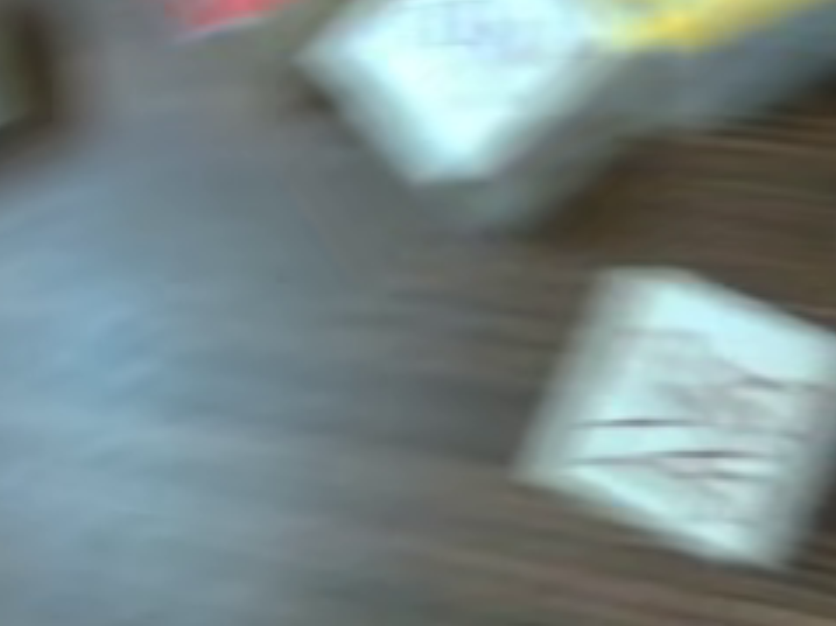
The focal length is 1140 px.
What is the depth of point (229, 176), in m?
0.199
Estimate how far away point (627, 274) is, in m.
0.178
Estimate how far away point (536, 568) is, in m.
0.178
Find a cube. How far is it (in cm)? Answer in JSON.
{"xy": [711, 393], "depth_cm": 14.4}
